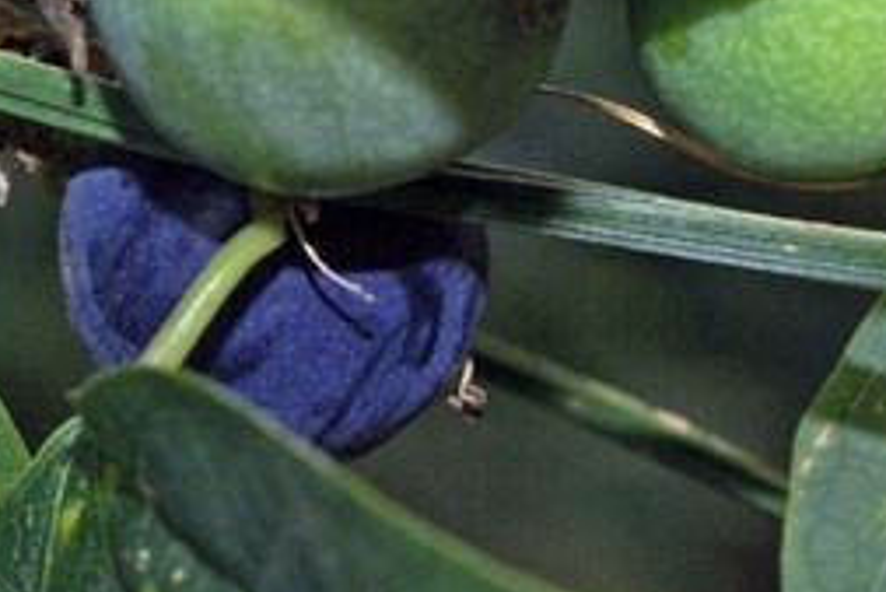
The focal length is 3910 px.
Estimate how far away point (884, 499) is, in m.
0.107
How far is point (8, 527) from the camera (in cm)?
9.8
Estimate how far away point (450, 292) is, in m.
0.101
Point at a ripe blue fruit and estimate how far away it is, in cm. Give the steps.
Pixel: (288, 303)
Opposite edges: (61, 236), (467, 352)
Size in pixels = √((467 − 61)² + (352 − 236)²) = 422 px
True size ≈ 1.1 cm
Depth = focal length × true size / size in pixels = 3910 × 1.1 / 422 = 10.2 cm
